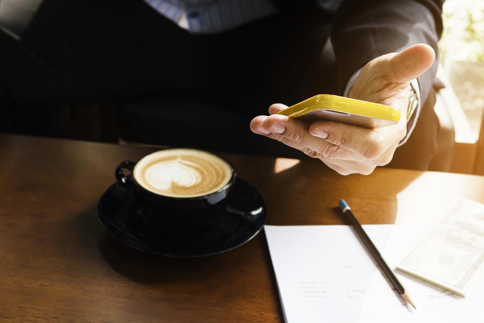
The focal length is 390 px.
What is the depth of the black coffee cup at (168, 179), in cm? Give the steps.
Opposite edges: (115, 176), (235, 176)
Physical span parallel to the image plane ≈ 14.0 cm
Span in pixels = 235 - 115 = 120 px
Depth = focal length × physical span / span in pixels = 390 × 14.0 / 120 = 45.5 cm
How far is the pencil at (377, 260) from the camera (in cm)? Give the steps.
Opposite edges: (340, 200), (413, 308)
Physical span parallel to the image plane ≈ 15.6 cm
Span in pixels = √((413 - 340)² + (308 - 200)²) = 130 px
Depth = focal length × physical span / span in pixels = 390 × 15.6 / 130 = 46.8 cm
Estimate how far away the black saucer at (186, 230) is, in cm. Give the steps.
Opposite edges: (100, 222), (266, 215)
Physical span parallel to the image plane ≈ 20.1 cm
Span in pixels = √((266 - 100)² + (222 - 215)²) = 166 px
Depth = focal length × physical span / span in pixels = 390 × 20.1 / 166 = 47.2 cm
